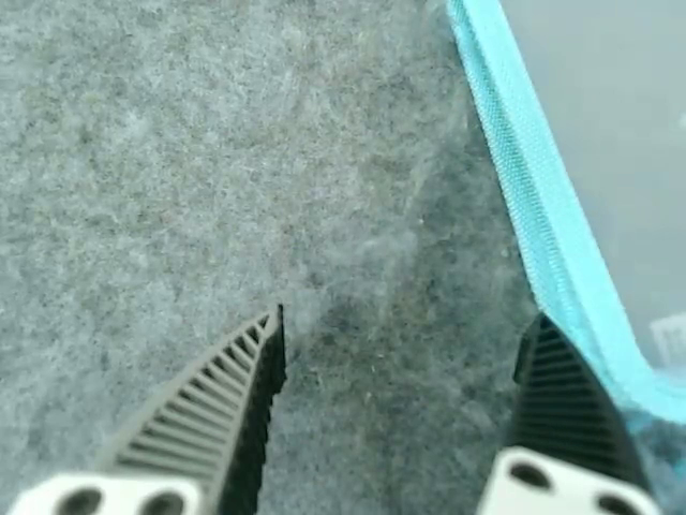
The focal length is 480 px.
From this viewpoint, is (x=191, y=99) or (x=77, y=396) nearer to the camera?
(x=77, y=396)

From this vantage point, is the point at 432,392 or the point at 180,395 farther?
the point at 432,392

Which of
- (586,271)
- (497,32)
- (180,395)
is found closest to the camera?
(180,395)

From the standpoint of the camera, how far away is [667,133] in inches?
6.75

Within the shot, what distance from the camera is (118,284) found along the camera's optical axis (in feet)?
0.503

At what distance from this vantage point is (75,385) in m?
0.145

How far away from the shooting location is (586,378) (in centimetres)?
10.2

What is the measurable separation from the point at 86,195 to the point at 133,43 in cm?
6.0

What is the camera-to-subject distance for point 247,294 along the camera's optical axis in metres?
0.154

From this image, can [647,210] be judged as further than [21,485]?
Yes

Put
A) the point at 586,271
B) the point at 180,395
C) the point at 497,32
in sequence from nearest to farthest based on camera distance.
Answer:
the point at 180,395 < the point at 586,271 < the point at 497,32

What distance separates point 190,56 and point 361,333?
11.6cm

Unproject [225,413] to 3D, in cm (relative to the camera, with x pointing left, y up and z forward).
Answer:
(2.2, -2.9, 9.2)

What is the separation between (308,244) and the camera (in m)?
0.159

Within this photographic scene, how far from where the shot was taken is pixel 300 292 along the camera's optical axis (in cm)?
15.4

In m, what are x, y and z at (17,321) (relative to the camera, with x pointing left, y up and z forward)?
(0.100, -0.019, 0.149)

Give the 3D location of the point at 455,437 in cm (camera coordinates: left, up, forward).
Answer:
(-3.4, -5.3, 14.5)

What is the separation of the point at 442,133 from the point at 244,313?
9.2 cm

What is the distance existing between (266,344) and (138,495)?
0.046m

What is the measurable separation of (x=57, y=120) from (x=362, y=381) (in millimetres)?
136

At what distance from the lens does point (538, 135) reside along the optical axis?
14.4 centimetres

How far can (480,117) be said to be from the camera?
17.1 cm

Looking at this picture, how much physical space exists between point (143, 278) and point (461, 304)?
102 millimetres
